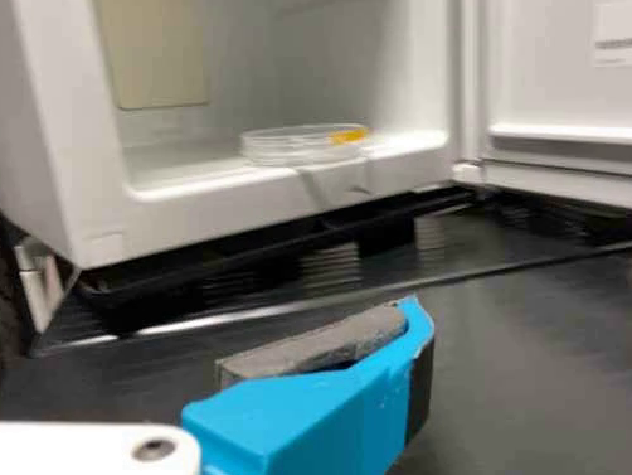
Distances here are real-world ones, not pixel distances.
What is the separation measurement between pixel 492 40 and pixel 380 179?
0.128m

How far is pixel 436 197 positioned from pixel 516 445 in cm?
31.2

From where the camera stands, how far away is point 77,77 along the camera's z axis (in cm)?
29.0

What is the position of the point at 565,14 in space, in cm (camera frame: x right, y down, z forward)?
(15.5, -13.9, 35.0)

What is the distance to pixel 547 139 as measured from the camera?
14.99 inches

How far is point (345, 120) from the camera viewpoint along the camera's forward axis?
58.6 centimetres

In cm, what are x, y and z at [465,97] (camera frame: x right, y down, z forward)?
(12.2, -11.4, 46.0)

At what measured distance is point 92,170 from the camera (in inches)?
12.00

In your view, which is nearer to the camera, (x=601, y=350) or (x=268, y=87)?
(x=601, y=350)

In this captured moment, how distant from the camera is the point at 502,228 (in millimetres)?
454

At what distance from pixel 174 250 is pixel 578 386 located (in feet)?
0.777

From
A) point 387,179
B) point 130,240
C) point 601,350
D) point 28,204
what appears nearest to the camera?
point 601,350

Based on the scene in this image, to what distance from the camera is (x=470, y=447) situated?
0.194 m

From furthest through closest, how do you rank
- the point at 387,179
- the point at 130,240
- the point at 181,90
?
the point at 181,90 > the point at 387,179 > the point at 130,240

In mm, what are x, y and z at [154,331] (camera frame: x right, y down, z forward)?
(-90, 53, 321)

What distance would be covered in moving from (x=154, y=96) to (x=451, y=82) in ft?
1.055

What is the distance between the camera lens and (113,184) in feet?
1.026

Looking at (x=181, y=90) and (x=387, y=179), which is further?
(x=181, y=90)

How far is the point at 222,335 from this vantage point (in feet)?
1.015

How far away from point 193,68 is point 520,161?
380mm

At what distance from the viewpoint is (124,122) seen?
0.599 meters

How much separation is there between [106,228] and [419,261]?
205 millimetres

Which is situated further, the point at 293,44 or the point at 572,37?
the point at 293,44
